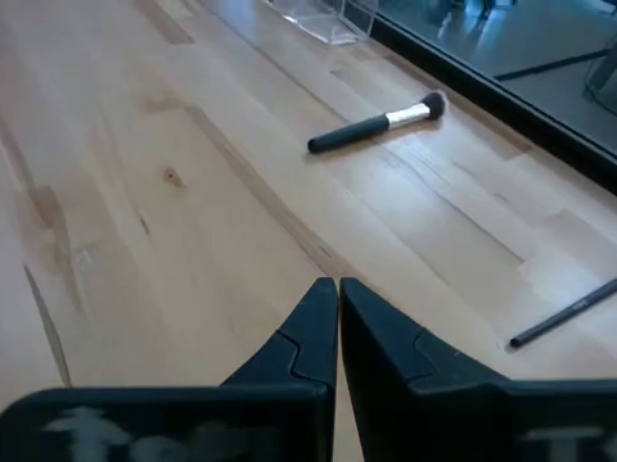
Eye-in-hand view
Of the spot at (95, 362) and the spot at (608, 366), the shallower in depth is the spot at (95, 362).
Of the spot at (253, 161) and the spot at (82, 256), the shallower in depth is the spot at (82, 256).
Of the spot at (157, 211) and the spot at (526, 410), the shallower in depth is the spot at (526, 410).
The segment joining the spot at (253, 161) and the spot at (608, 366) has a length of 22.1 centimeters.
